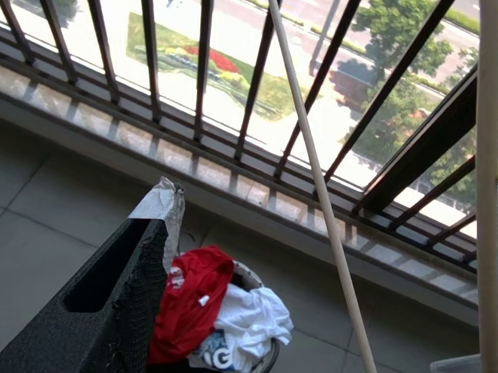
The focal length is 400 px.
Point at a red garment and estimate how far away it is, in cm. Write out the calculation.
Pixel: (203, 267)
Endpoints: (169, 362), (210, 246)
Size in pixels = sqrt((210 - 169)^2 + (362 - 246)^2) = 123 px
Physical size ≈ 27.3 cm
Distance from the camera = focal length * physical size / size in pixels = 400 * 27.3 / 123 = 88.8 cm
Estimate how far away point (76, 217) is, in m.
1.25
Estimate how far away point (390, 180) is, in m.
1.03
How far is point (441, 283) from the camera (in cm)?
118.9
